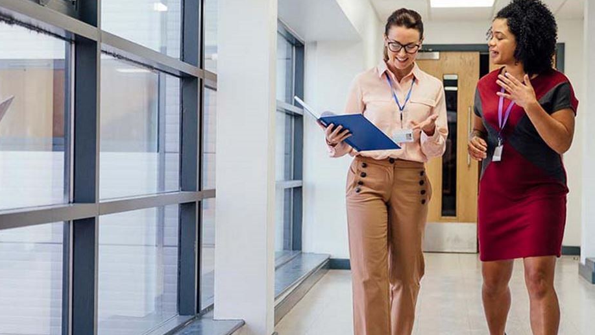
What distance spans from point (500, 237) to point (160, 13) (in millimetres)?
1822

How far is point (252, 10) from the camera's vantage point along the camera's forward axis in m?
3.89

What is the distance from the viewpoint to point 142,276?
11.9 ft

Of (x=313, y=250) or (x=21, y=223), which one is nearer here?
(x=21, y=223)

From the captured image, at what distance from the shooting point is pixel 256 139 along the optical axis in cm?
390

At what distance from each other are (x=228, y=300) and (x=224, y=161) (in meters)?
0.65

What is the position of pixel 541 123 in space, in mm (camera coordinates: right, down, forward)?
(852, -153, 2961)

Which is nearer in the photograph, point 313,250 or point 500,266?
point 500,266

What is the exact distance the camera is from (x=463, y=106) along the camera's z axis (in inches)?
395

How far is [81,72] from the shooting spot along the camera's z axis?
111 inches

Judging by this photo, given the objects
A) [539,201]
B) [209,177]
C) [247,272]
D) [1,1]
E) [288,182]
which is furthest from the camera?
[288,182]

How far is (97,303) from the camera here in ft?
9.43

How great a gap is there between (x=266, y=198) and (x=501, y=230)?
1.13 meters

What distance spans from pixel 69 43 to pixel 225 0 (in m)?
1.26

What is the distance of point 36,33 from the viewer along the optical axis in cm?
254

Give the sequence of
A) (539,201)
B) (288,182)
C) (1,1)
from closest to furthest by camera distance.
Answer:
1. (1,1)
2. (539,201)
3. (288,182)

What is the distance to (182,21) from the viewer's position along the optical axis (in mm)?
4173

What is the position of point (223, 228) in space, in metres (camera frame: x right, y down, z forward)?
(-0.34, 0.29, 3.94)

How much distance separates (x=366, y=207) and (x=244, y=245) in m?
0.91

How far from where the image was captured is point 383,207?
3.20 m

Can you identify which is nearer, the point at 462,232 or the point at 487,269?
the point at 487,269

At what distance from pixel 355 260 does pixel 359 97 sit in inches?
25.0

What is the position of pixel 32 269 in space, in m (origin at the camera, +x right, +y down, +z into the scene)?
(-0.80, 0.31, 2.56)
